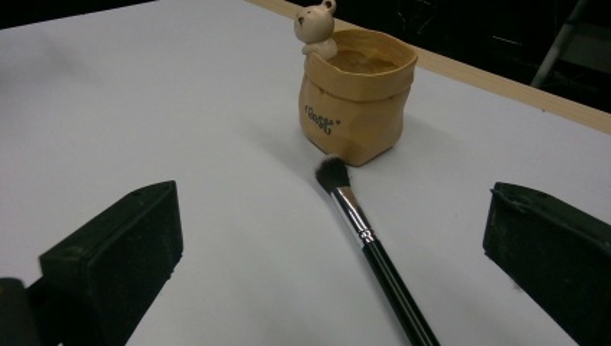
The physical width of the tan sack-shaped pot located at 358,82 comes out to 7.4 centimetres.
